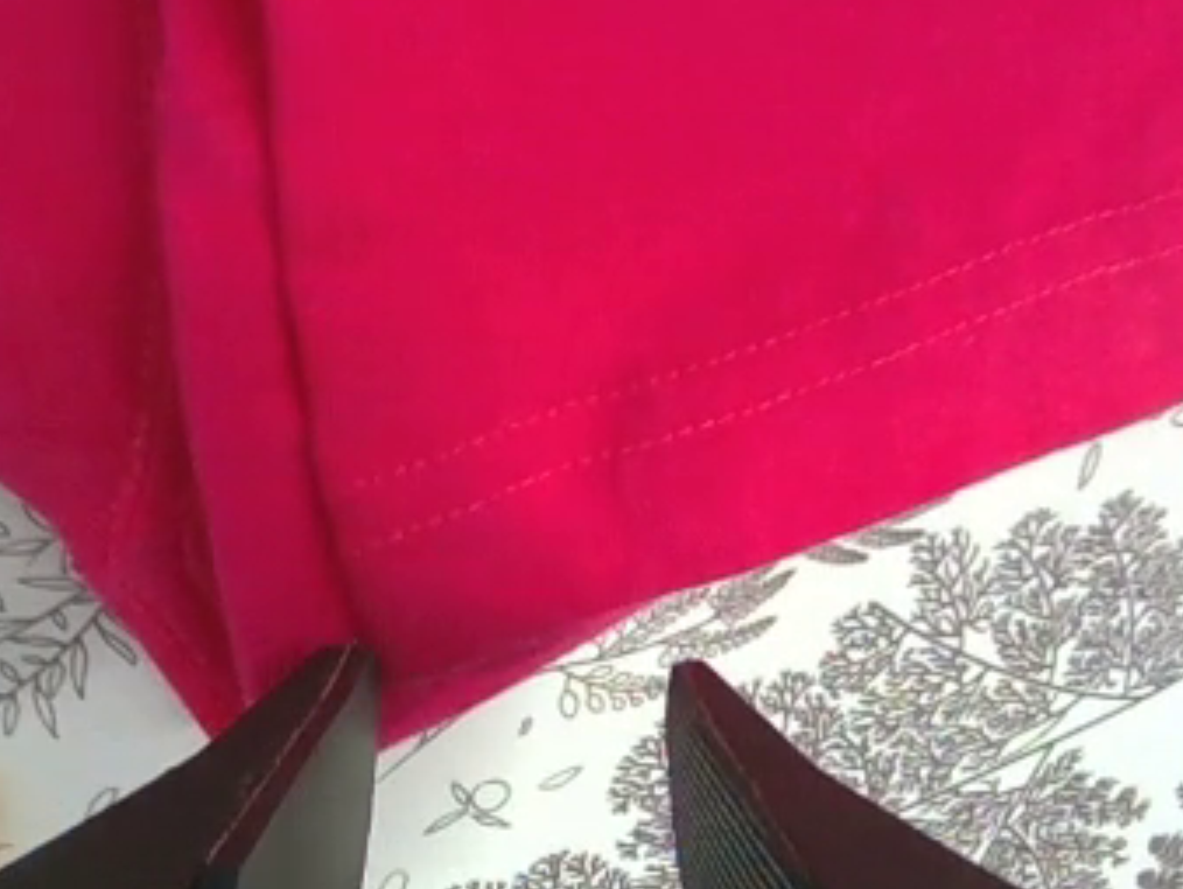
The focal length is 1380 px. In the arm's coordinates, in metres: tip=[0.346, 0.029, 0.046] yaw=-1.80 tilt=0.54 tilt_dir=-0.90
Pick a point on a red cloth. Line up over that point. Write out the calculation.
Red cloth: pixel (586, 134)
Spot straight below the gripper: (454, 598)
Error right in the picture ≈ 0.018 m
Error up in the picture ≈ 0.054 m
Picture right, in the arm's axes = (cos(yaw), sin(yaw)) = (cos(-1.80), sin(-1.80)) = (-0.227, -0.974)
Picture up, in the arm's axes = (-sin(yaw), cos(yaw)) = (0.974, -0.227)
Move = error right * picture right + error up * picture up = 0.018 * (-0.227, -0.974) + 0.054 * (0.974, -0.227) = (0.049, -0.030) m
Target = tip + move = (0.346, 0.029) + (0.049, -0.030) = (0.395, -0.001) m
Length of the move = sqrt(0.049^2 + (-0.030)^2) = 0.057 m
Already lined up (within 0.02 m)? 0.057 >= 0.02, so no
